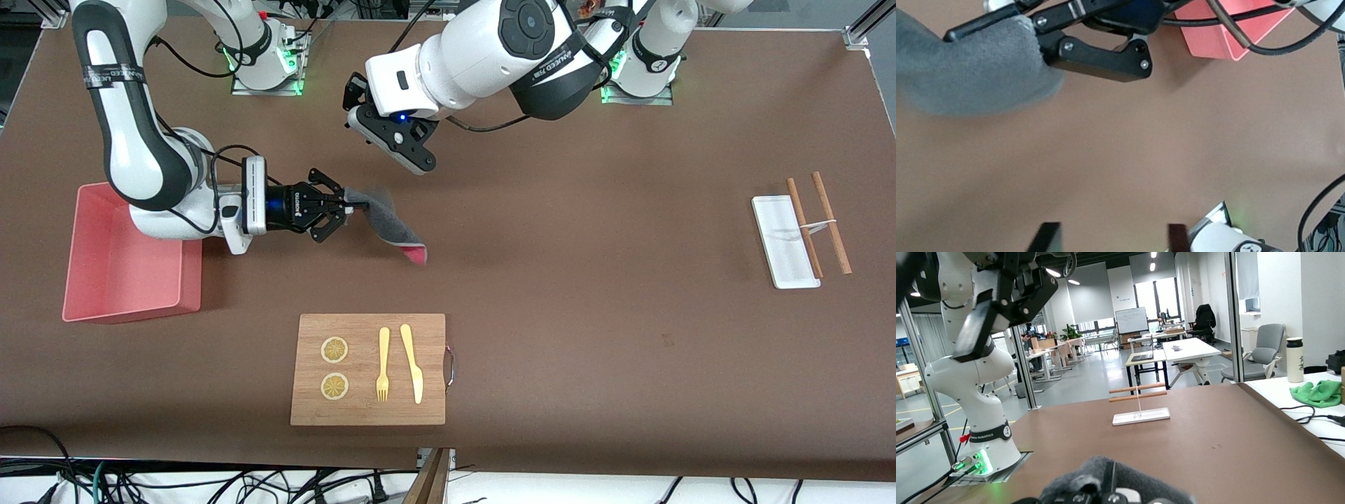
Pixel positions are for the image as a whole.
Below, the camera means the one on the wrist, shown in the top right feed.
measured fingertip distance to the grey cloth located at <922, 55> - 124mm
